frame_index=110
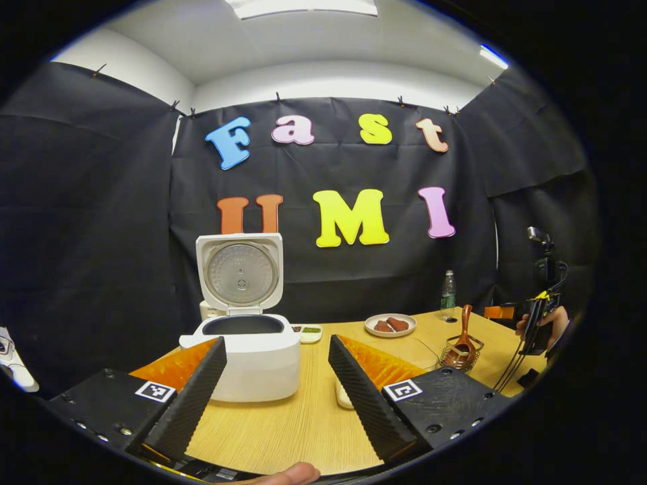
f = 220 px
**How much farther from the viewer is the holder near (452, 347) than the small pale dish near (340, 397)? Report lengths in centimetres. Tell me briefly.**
The holder near (452, 347) sits 6.2 centimeters further back.

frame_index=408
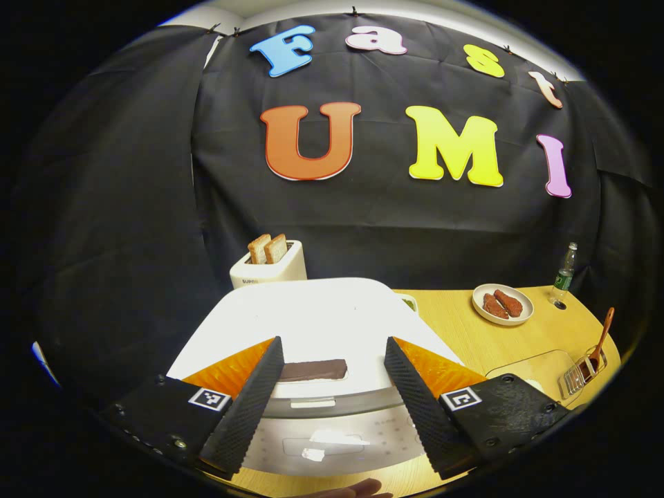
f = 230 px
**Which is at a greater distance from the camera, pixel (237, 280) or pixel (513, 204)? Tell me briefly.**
Pixel (513, 204).

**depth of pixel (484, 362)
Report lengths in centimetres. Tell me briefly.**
28.4 centimeters, roughly.

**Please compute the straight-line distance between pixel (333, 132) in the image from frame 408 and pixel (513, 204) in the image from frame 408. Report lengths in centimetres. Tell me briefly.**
About 63.0 centimeters apart.

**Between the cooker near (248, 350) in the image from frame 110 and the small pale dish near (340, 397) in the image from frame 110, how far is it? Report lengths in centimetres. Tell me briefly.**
Roughly 20.1 centimeters.

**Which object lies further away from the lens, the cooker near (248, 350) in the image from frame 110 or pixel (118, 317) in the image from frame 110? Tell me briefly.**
It's pixel (118, 317) in the image from frame 110.

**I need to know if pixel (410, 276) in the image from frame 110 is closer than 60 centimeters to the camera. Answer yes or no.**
no

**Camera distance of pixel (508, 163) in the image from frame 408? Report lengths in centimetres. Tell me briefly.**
About 49.9 centimeters.

